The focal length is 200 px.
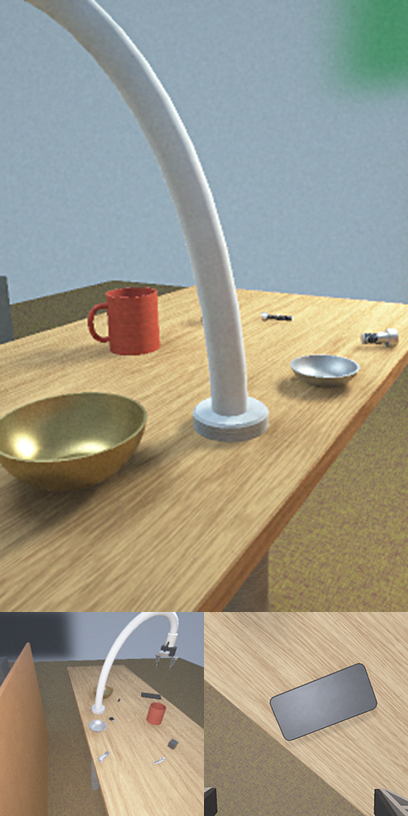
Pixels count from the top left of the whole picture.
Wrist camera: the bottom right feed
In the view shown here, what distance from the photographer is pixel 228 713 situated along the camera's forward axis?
4.102 feet

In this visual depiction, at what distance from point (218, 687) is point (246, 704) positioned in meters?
0.050

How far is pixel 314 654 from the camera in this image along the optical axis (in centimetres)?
30.3

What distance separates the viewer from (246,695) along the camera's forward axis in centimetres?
31.5

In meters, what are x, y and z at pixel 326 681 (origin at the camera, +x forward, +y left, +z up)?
(0.300, -0.031, 0.048)

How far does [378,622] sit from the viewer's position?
29.5cm

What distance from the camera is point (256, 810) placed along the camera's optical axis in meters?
1.335

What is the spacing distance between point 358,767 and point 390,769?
5.1 centimetres

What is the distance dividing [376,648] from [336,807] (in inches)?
48.92

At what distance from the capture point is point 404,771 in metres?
0.325

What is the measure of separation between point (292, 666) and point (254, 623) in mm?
82

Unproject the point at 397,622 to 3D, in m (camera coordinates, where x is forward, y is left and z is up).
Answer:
(0.294, -0.134, 0.133)

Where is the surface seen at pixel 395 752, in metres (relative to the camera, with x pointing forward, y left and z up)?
(0.321, -0.143, -0.061)

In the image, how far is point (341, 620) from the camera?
296 mm

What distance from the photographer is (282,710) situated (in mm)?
308

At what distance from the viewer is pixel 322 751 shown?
324 mm
